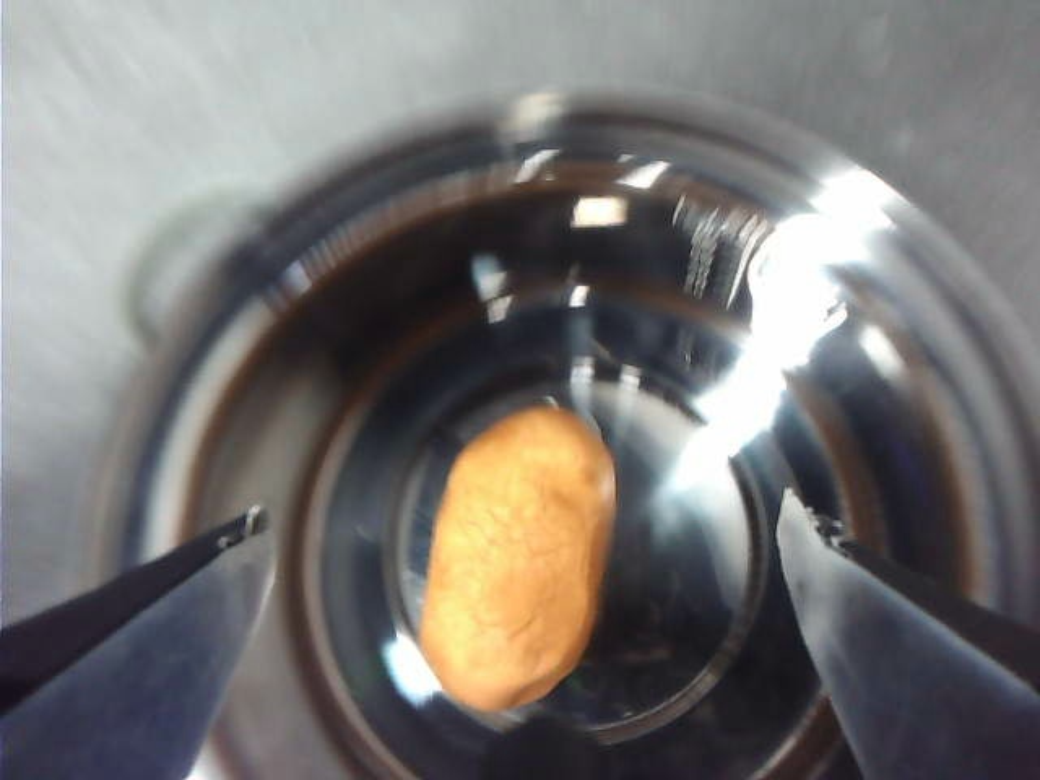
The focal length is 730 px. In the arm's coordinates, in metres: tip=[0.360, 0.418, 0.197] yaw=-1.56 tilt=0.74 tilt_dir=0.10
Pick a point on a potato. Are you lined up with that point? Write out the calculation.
Potato: at (520, 558)
Where the gripper would land if lowered straight down: (551, 574)
Error right in the image ≈ -0.008 m
Error up in the image ≈ 0.004 m
Image right, in the arm's axes = (cos(yaw), sin(yaw)) = (cos(-1.56), sin(-1.56)) = (0.011, -1.000)
Image up, in the arm's axes = (-sin(yaw), cos(yaw)) = (1.000, 0.011)
Move = error right × image right + error up × image up = -0.008 × (0.011, -1.000) + 0.004 × (1.000, 0.011) = (0.004, 0.008) m
Target = tip + move = (0.360, 0.418) + (0.004, 0.008) = (0.364, 0.426) m
Length of the move = √(0.004² + 0.008²) = 0.009 m
Lined up (within 0.02 m)? 0.009 < 0.02, so yes
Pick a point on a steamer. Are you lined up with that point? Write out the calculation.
Steamer: at (683, 569)
Where the gripper would land if lowered straight down: (551, 574)
Error right in the image ≈ 0.044 m
Error up in the image ≈ 0.011 m
Image right, in the arm's axes = (cos(yaw), sin(yaw)) = (cos(-1.56), sin(-1.56)) = (0.011, -1.000)
Image up, in the arm's axes = (-sin(yaw), cos(yaw)) = (1.000, 0.011)
Move = error right × image right + error up × image up = 0.044 × (0.011, -1.000) + 0.011 × (1.000, 0.011) = (0.011, -0.044) m
Target = tip + move = (0.360, 0.418) + (0.011, -0.044) = (0.371, 0.374) m
Length of the move = √(0.011² + (-0.044)²) = 0.045 m
Lined up (within 0.02 m)? 0.045 ≥ 0.02, so no
